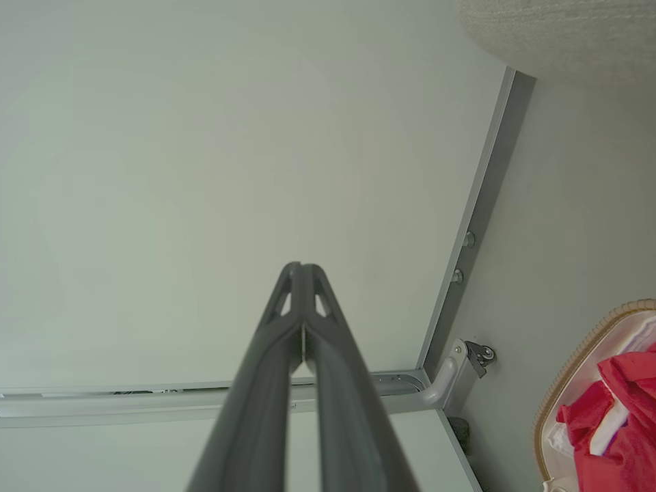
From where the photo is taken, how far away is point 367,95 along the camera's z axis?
0.585m

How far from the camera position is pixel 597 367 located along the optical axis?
381mm

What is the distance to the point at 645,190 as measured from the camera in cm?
46.4

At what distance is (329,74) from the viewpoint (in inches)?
21.98

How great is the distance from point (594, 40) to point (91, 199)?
68.7 centimetres

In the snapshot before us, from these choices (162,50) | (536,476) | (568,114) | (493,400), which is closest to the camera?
(162,50)

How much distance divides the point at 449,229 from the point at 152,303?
2.196 ft

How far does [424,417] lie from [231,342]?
49.5 cm

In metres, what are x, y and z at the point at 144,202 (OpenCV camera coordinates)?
(-0.343, -0.081, 0.592)

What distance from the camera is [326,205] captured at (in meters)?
0.675

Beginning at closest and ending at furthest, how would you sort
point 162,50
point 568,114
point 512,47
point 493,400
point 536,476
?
point 512,47, point 162,50, point 568,114, point 536,476, point 493,400

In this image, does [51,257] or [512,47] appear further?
[51,257]

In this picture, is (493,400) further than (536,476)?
Yes

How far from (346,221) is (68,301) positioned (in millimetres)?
617

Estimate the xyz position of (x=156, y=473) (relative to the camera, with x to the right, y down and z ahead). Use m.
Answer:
(-0.338, 0.453, 0.620)

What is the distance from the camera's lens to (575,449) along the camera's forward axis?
411 millimetres

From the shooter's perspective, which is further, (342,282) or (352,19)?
(342,282)

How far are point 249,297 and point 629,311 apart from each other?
0.622 m

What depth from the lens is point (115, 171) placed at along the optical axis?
55.3 centimetres

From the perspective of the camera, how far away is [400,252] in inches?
29.97

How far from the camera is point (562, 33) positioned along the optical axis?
0.693ft

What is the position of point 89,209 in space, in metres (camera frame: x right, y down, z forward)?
(-0.442, -0.068, 0.571)

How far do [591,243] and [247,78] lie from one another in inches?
23.54
